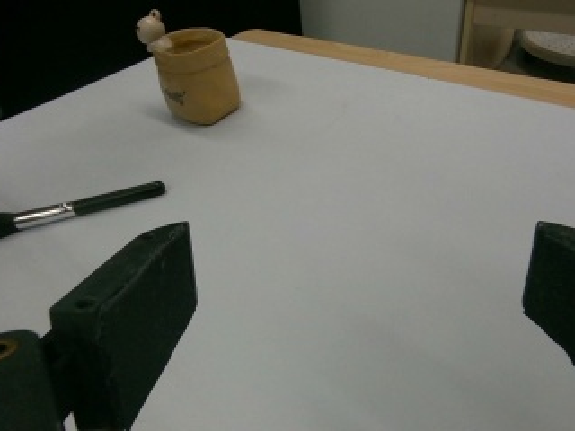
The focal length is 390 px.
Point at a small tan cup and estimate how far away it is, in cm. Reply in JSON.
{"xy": [196, 74], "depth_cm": 37.8}
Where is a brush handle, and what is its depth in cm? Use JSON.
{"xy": [94, 203], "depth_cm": 32.1}
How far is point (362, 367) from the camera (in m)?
0.20
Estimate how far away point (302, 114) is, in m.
0.41
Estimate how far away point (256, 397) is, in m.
0.20
